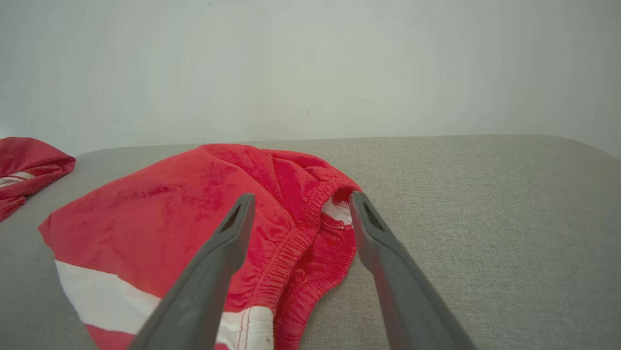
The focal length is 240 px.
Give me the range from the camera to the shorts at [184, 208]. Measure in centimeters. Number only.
21.1
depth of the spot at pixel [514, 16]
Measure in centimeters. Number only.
42.1
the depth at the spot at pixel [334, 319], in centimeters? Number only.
16.5
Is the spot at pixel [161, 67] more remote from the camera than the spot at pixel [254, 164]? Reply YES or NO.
YES.
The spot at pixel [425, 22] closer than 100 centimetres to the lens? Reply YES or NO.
YES.
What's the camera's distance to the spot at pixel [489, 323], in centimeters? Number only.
15.3
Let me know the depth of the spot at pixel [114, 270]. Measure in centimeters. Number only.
19.2
